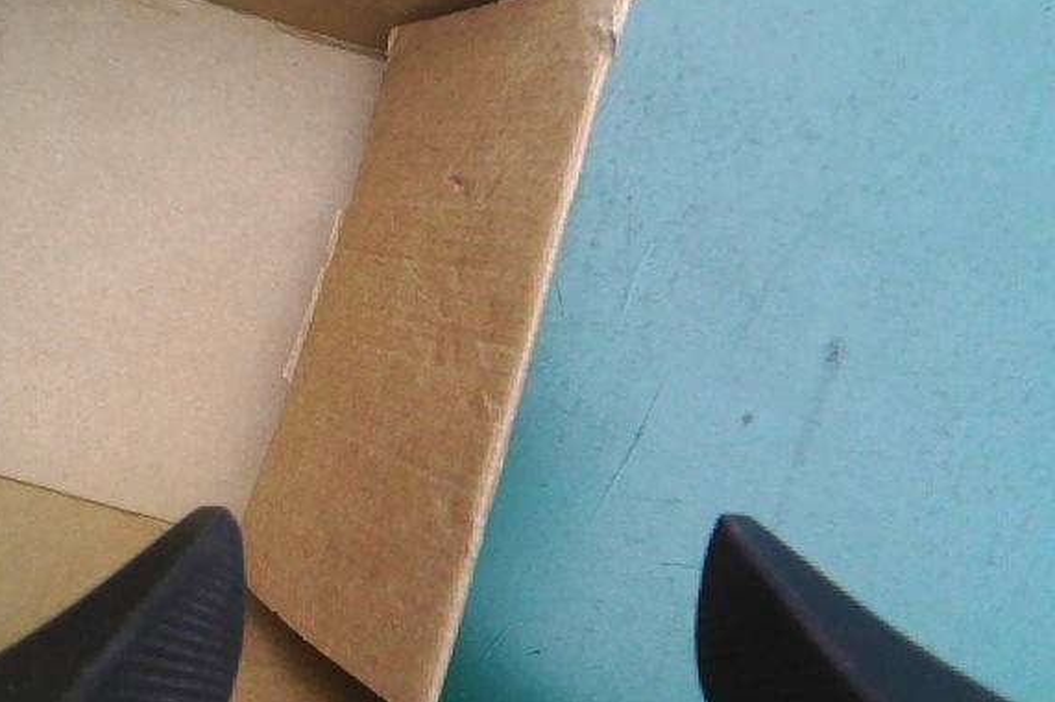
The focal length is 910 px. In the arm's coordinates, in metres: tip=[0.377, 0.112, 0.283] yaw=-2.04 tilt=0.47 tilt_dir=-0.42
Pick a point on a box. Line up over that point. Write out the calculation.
Box: pixel (224, 194)
Where the gripper would land: (473, 518)
Offset right in the picture: about -0.090 m
Offset up in the picture: about 0.099 m
Picture right, in the arm's axes = (cos(yaw), sin(yaw)) = (cos(-2.04), sin(-2.04)) = (-0.452, -0.892)
Picture up, in the arm's axes = (-sin(yaw), cos(yaw)) = (0.892, -0.452)
Move = offset right * picture right + offset up * picture up = -0.090 * (-0.452, -0.892) + 0.099 * (0.892, -0.452) = (0.129, 0.036) m
Goal = tip + move = (0.377, 0.112) + (0.129, 0.036) = (0.506, 0.148) m
Distance to move = sqrt(0.129^2 + 0.036^2) = 0.134 m
Lined up before moving (within 0.02 m)? 0.134 >= 0.02, so no
